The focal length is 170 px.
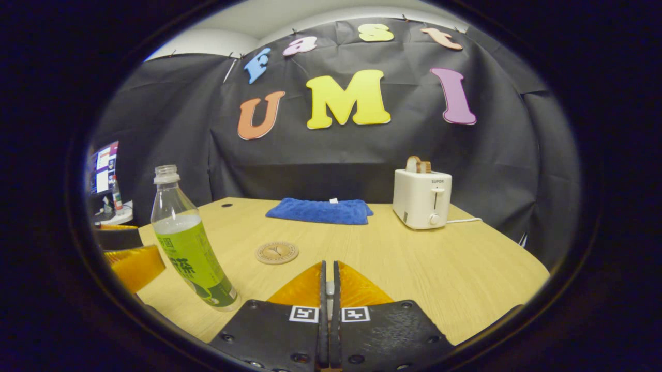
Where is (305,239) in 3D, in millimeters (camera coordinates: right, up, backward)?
(-53, -100, -393)

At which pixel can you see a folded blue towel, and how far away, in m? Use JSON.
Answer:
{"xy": [318, 211], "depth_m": 0.577}

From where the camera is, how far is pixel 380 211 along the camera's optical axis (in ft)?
1.943

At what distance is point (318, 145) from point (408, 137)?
38.3 centimetres

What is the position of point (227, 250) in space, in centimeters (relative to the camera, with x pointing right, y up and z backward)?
(-22.8, -12.3, -32.0)

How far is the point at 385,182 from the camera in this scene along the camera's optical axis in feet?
2.168

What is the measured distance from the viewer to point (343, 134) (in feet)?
2.183

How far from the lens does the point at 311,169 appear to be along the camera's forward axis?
0.749 metres

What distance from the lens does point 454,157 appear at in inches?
20.61

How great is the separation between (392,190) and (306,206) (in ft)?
1.159

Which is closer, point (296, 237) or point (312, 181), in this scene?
point (296, 237)

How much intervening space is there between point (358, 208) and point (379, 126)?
379 millimetres

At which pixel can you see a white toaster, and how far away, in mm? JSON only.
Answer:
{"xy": [421, 199], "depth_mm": 390}

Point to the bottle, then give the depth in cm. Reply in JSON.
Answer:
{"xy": [194, 247], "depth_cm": 12.0}

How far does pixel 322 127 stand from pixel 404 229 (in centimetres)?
57.8

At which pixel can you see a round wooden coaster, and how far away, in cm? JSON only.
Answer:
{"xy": [276, 252], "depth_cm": 32.0}

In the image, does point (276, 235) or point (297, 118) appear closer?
point (276, 235)

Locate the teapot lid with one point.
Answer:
[329,287]

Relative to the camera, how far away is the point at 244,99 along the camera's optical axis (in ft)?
2.720

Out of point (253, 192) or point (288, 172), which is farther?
point (253, 192)

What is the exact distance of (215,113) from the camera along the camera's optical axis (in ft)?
3.042

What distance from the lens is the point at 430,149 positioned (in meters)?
0.550
